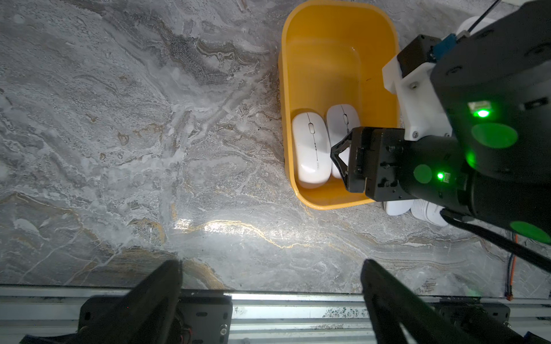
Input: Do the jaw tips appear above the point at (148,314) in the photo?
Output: Yes.
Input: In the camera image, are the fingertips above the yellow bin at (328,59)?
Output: No.
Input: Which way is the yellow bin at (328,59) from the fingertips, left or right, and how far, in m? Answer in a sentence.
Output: I'd say 0.090m to the right.
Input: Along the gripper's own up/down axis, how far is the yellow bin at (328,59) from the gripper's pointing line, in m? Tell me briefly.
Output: 0.088m up.
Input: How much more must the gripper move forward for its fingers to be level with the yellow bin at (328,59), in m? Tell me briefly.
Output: Approx. 0.282m.
